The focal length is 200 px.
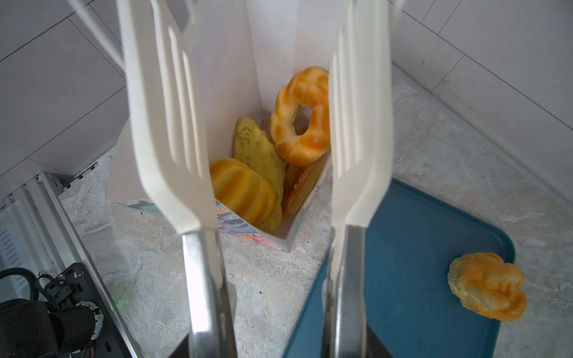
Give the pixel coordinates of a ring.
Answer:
(305, 124)

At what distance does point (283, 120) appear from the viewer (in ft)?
0.872

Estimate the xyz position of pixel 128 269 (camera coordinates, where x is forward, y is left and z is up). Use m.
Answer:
(0.376, 0.275, -0.132)

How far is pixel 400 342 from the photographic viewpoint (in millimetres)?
314

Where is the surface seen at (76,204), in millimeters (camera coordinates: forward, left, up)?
(414, 412, -20)

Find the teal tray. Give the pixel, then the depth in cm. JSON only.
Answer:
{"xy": [418, 263], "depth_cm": 34.0}

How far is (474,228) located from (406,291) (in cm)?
16.3

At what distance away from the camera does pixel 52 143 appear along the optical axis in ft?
1.356

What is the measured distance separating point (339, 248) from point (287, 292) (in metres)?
0.314

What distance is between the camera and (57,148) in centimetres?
42.3

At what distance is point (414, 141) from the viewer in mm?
399

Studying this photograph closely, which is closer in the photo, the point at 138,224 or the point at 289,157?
the point at 289,157

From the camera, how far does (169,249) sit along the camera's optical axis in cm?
37.9

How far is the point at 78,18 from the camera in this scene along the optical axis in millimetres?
324

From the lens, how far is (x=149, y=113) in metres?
0.054

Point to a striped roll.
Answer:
[242,188]

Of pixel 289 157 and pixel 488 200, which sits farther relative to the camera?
pixel 488 200

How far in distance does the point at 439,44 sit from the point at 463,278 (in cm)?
39.0

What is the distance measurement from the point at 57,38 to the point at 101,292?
405 mm

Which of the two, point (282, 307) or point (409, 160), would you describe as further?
point (409, 160)
